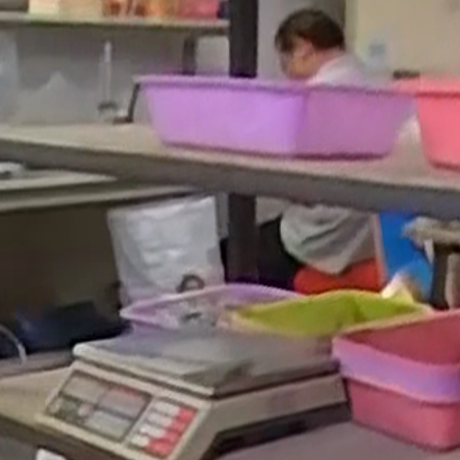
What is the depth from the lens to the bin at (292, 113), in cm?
111.3
